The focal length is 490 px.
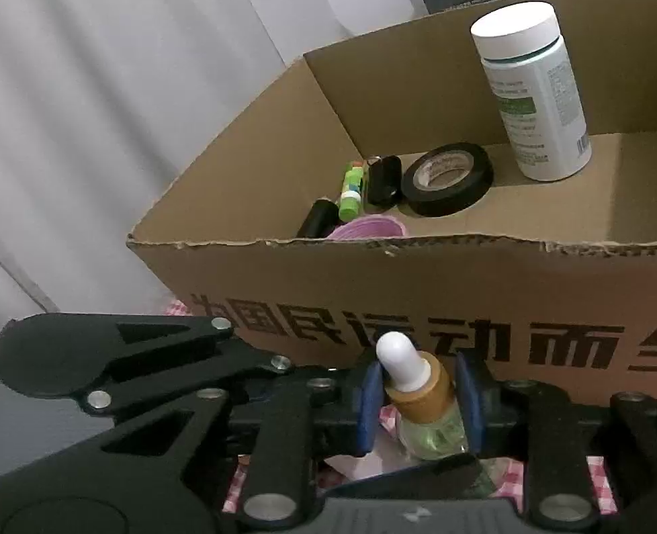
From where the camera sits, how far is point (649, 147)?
28.6cm

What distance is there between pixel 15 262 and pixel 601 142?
1.24m

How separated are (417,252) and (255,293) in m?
0.10

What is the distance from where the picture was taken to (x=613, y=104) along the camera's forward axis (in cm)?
29.9

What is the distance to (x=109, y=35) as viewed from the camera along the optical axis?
119.1 centimetres

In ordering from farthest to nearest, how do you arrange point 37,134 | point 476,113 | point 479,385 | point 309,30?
1. point 309,30
2. point 37,134
3. point 476,113
4. point 479,385

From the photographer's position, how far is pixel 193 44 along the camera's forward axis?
137.3 cm

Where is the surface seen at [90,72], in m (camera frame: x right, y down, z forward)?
(-0.645, -0.495, 1.175)

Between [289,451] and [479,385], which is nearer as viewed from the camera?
[289,451]

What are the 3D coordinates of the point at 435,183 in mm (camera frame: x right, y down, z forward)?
(79, -62, 371)

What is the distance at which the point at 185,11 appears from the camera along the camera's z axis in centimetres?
133.3

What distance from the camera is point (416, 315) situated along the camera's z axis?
191 mm

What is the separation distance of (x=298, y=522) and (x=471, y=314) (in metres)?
0.13

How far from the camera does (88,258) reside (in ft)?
4.08

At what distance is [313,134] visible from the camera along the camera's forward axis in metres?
0.43

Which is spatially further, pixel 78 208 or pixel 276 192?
pixel 78 208

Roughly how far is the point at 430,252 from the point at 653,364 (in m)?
0.09
